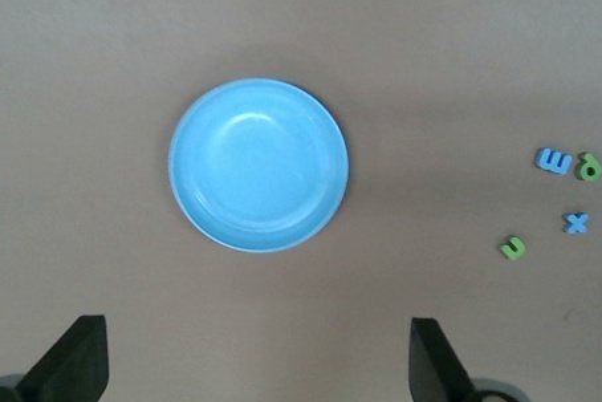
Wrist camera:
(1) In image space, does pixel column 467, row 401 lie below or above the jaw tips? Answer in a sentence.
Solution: Pixel column 467, row 401 appears below the jaw tips in the picture.
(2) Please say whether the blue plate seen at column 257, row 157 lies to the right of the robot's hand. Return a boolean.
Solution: False
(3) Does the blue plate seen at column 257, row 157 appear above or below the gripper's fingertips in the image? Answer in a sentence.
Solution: The blue plate seen at column 257, row 157 appears above the gripper's fingertips in the image.
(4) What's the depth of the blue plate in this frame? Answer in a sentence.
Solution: Relative to the camera, the blue plate sits at a depth of 59.7cm.
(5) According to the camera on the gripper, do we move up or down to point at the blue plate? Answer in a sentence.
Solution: For pointing at the blue plate, the required shift in the wrist image is up.
